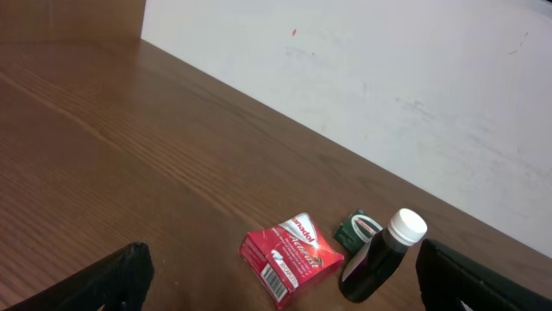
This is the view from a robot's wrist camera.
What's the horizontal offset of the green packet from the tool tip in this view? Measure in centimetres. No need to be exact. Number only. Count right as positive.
10
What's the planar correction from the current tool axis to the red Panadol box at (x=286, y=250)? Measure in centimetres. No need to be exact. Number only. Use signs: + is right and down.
1, 13
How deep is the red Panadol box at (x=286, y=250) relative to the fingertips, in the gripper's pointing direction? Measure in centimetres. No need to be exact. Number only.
13
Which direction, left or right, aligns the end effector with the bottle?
right
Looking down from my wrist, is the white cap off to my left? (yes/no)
No
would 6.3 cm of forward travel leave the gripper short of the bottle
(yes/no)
Yes
